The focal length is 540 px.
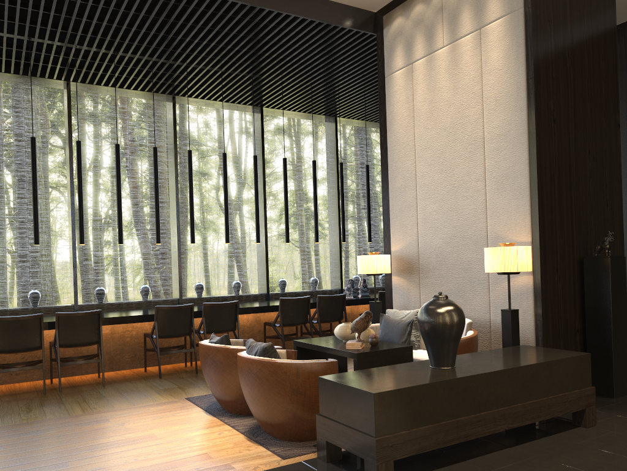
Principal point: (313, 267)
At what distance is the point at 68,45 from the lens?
657 cm

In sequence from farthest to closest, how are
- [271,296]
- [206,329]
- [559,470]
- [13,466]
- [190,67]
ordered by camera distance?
[271,296] → [190,67] → [206,329] → [13,466] → [559,470]

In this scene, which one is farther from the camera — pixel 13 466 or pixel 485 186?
pixel 485 186

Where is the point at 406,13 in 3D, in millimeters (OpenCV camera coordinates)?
(1021, -2789, 5965)

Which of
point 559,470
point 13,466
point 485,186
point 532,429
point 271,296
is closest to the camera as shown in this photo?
point 559,470

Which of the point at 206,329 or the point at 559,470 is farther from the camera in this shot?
the point at 206,329

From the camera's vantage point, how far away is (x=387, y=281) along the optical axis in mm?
6368

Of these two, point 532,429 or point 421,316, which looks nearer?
point 421,316

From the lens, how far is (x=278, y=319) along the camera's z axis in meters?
7.91

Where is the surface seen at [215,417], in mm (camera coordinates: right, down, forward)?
(-806, 1231, 4447)

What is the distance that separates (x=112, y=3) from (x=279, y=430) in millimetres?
4524

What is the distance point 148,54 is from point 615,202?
5.58 m

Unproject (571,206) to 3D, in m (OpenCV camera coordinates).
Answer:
(2.29, -0.54, 4.81)

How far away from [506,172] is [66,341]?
188 inches

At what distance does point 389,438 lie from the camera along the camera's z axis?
292 centimetres

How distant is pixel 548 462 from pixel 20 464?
330 cm

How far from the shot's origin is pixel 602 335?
184 inches

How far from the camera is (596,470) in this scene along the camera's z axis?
3060mm

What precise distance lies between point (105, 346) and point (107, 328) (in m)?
0.22

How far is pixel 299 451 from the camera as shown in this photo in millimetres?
3549

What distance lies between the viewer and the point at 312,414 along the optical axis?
12.1ft

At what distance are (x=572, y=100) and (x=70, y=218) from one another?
254 inches

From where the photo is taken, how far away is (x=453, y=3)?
5365mm
